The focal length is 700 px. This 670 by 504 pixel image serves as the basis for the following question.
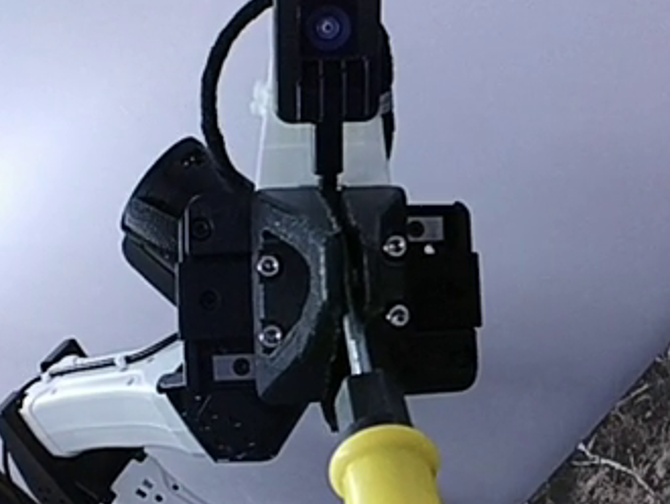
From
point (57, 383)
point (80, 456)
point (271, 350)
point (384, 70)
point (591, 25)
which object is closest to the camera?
point (271, 350)

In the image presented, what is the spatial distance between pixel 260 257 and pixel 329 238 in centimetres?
6.4

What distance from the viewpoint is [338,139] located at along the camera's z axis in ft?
0.780

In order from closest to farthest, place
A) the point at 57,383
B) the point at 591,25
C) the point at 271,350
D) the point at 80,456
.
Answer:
1. the point at 271,350
2. the point at 57,383
3. the point at 80,456
4. the point at 591,25

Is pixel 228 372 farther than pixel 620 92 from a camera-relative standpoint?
No

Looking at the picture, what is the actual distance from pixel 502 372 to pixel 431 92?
29.9 cm

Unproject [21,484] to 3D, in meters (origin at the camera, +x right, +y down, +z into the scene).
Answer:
(-0.378, 0.263, 0.737)

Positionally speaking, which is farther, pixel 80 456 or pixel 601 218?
pixel 601 218

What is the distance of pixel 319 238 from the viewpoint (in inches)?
6.23

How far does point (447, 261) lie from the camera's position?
240mm

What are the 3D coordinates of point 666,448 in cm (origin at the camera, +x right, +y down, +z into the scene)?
(28.1, 16.6, 52.8)

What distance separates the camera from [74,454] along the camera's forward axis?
485 mm

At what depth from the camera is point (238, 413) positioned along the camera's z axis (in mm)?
333

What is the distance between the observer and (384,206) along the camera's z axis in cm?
19.8

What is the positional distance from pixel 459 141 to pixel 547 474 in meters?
0.374

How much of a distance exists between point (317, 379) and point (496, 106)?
546 mm

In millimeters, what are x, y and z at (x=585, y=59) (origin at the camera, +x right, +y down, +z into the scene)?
(257, -205, 678)

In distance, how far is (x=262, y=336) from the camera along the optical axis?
0.211 m

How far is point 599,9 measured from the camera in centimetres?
67.4

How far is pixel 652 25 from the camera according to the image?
0.673 metres

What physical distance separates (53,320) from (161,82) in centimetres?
27.4

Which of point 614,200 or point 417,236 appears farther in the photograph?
point 614,200

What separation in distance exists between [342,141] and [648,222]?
1.823ft
